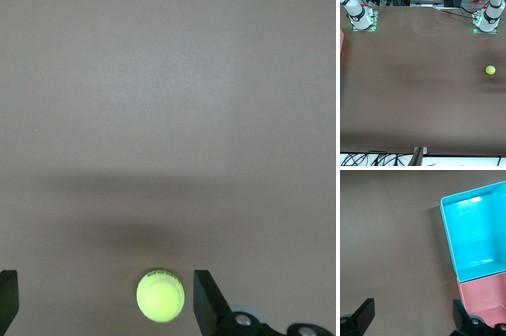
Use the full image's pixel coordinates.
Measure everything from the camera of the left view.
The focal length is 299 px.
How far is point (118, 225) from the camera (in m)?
0.43
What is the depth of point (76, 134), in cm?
41.8
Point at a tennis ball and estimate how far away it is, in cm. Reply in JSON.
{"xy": [161, 295], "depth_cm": 39.0}
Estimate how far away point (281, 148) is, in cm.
40.4
